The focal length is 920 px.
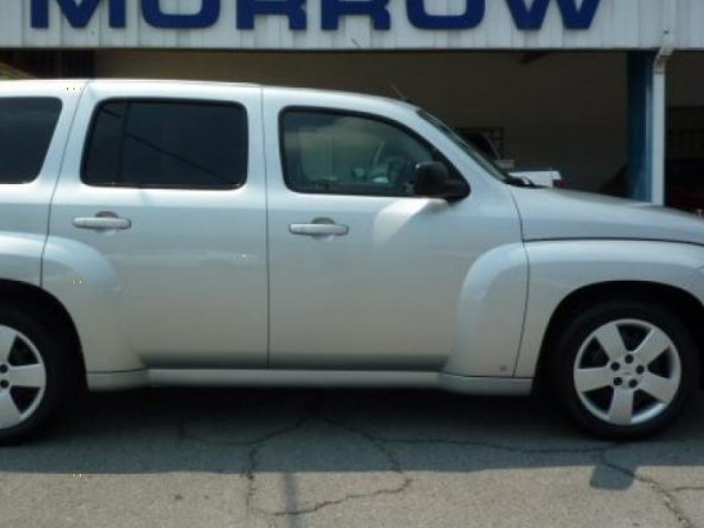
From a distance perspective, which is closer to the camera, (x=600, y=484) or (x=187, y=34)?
(x=600, y=484)

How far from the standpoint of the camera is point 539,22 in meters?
11.1

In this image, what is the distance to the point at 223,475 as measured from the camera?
4306 millimetres

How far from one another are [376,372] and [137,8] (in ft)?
25.3

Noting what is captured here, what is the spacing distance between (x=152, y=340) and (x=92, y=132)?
1.11m

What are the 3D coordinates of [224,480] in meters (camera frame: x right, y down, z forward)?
(-0.58, 0.99, 4.24)

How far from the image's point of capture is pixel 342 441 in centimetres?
479

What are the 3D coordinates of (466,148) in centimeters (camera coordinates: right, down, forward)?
(61, -61, 488)

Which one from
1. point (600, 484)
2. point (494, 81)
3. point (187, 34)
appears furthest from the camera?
point (494, 81)

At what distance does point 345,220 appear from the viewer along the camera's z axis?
4516 millimetres

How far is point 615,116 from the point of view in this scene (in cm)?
1840

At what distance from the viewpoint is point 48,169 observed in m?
4.57

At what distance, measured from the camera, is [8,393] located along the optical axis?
4.55 metres

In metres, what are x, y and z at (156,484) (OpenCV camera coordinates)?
(-0.89, 1.00, 4.20)

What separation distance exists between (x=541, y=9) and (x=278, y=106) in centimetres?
721

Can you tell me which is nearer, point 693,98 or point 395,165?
point 395,165

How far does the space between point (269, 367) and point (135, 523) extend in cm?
111

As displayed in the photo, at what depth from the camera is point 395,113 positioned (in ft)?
15.7

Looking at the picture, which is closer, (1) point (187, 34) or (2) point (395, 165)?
(2) point (395, 165)

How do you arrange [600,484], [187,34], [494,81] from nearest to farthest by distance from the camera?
[600,484] < [187,34] < [494,81]

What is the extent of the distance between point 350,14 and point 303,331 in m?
7.26

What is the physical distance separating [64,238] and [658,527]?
2.97 m

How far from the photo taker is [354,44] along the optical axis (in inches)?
435
